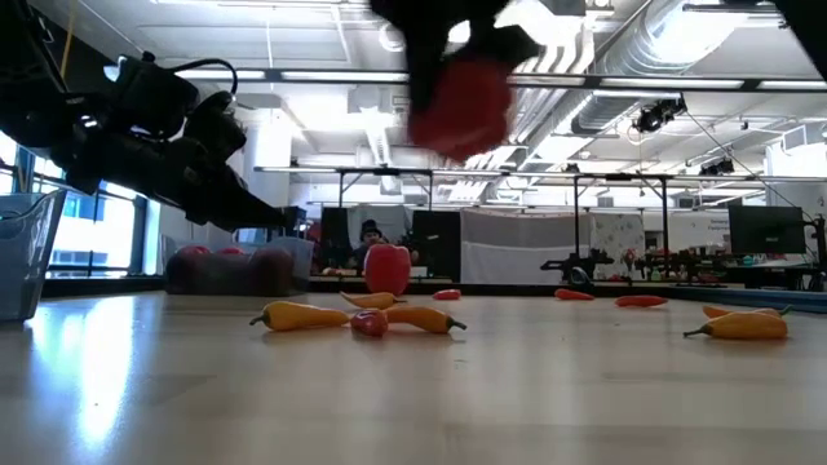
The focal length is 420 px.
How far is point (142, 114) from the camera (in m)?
0.429
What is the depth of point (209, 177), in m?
0.413
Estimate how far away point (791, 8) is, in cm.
35.5
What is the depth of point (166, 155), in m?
0.354
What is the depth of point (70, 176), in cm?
41.6
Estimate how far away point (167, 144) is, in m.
0.355
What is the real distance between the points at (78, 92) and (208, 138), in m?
0.120
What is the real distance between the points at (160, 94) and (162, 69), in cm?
2.8
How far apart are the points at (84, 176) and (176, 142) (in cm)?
15.1
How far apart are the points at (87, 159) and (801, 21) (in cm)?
66.1
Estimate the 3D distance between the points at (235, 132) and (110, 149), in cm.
11.7
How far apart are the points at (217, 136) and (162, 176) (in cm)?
9.6
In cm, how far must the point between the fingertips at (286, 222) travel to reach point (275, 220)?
1.1
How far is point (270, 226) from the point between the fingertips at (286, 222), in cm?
1.6
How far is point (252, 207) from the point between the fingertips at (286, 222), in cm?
3.7
